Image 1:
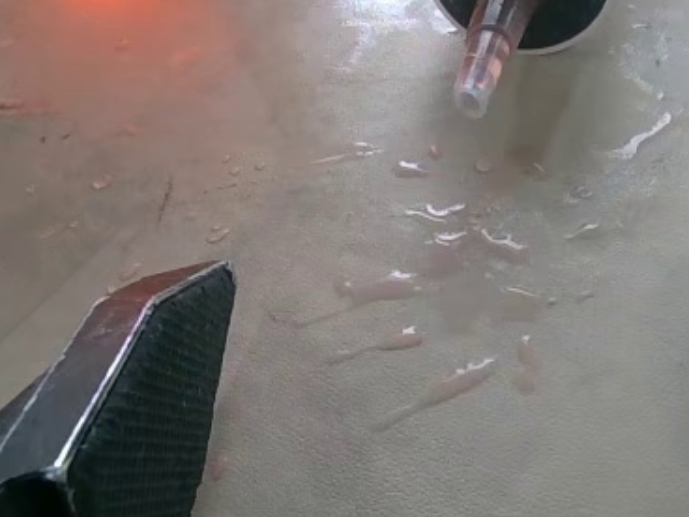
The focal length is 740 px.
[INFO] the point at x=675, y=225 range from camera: 11.5 cm.
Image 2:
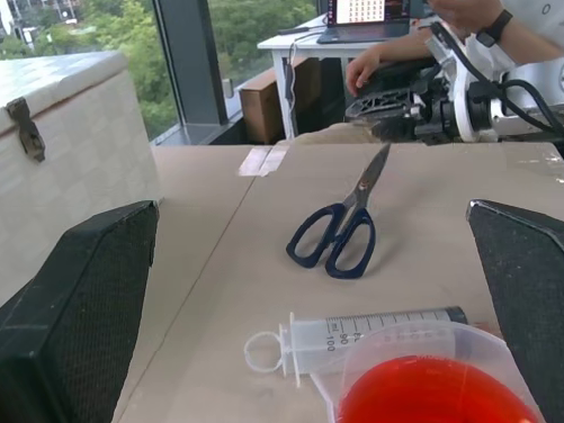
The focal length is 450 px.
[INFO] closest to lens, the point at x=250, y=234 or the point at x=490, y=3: The point at x=250, y=234.
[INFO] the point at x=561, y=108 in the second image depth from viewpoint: 33.8 cm.
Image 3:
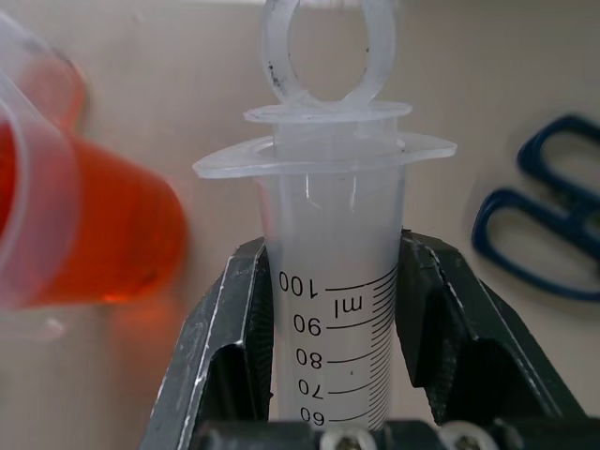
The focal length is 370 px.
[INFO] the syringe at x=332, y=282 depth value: 8.0 cm.
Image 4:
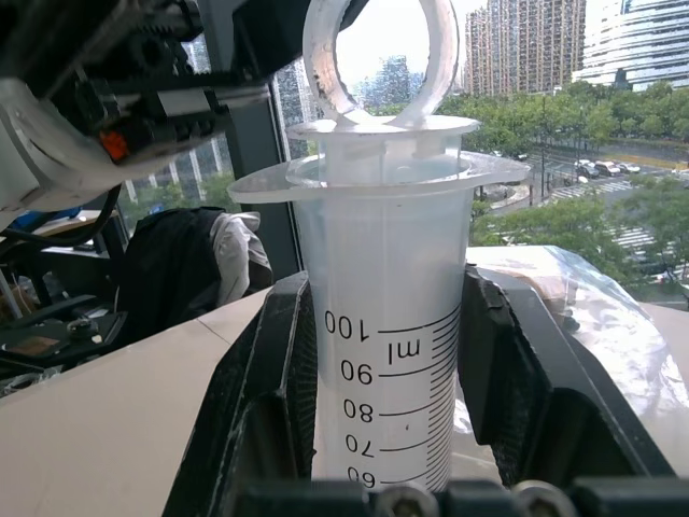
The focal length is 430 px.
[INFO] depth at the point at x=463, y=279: 8.7 cm.
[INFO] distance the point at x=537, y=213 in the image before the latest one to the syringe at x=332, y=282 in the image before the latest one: 14.6 cm.
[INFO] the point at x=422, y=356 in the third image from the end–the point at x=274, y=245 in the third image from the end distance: 24.1 cm.
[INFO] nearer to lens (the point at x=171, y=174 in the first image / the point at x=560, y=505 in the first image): The point at x=560, y=505 in the first image.
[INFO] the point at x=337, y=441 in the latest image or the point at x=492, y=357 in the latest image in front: The point at x=492, y=357 in the latest image.
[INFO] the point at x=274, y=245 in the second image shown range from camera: 45.9 cm.
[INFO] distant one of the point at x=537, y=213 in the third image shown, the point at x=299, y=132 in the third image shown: The point at x=537, y=213 in the third image shown.
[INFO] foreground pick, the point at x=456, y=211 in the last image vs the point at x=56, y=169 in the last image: The point at x=456, y=211 in the last image.
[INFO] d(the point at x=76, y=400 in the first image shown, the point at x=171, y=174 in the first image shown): 7.2 cm.
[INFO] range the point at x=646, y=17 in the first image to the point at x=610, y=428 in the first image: 8.7 cm.
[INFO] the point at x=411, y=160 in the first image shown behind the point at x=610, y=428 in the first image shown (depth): 3.2 cm.
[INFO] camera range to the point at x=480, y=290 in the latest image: 8.0 cm.
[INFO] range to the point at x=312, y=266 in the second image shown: 42.0 cm.
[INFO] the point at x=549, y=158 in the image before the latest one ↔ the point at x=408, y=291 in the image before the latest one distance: 14.9 cm.
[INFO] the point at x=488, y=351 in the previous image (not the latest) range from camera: 6.0 cm.
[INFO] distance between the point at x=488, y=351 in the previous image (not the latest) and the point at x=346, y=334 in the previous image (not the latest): 3.2 cm.
